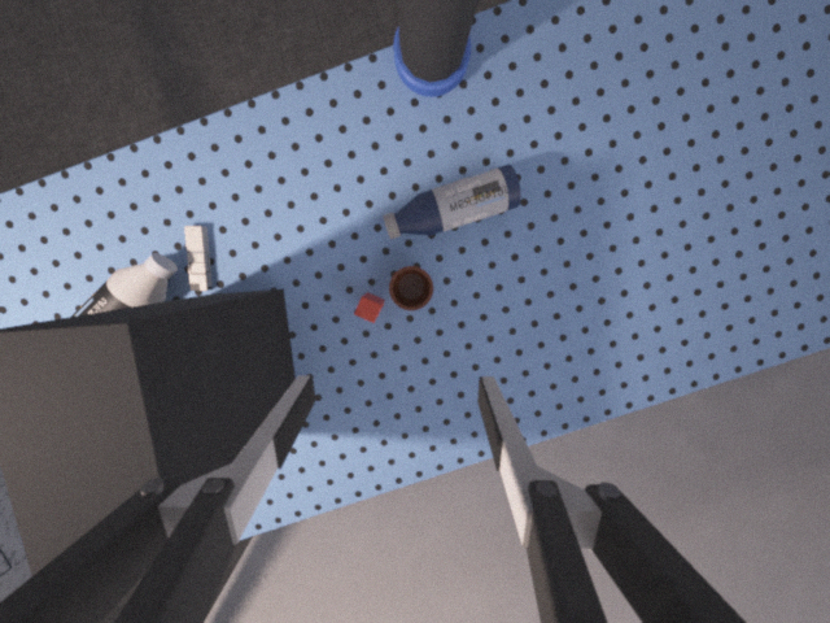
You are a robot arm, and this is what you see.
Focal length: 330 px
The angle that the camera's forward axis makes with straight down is 9 deg.
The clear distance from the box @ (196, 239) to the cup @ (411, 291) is 9 inches.
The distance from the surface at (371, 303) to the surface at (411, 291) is 3 inches.
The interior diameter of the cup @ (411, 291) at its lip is 2 inches.
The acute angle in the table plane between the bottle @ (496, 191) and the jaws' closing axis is 18 deg.
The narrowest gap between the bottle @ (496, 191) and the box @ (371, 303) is 3 inches.
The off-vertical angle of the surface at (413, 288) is 89 deg.
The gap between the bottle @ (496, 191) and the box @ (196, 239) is 9 inches.
